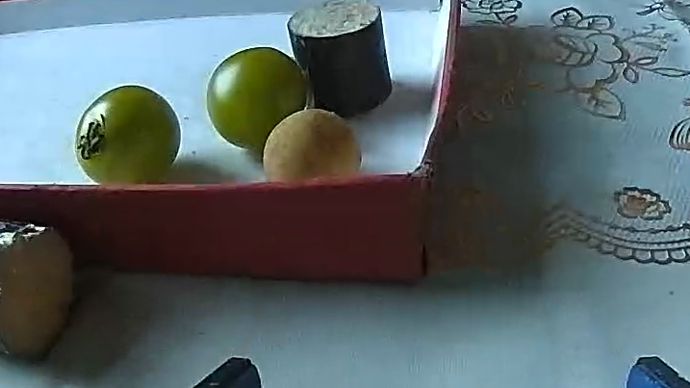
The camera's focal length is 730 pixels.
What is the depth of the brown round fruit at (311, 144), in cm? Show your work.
Real span ≈ 2.7 cm
Edges: (264, 149), (356, 140)
Span in the image = √((356 - 264)² + (149 - 140)²) = 92 px
Distance = focal length · real span / span in the image = 730 · 2.7 / 92 = 21.4 cm
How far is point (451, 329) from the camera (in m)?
0.180
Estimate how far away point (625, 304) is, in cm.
18.7
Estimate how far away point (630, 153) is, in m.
0.246
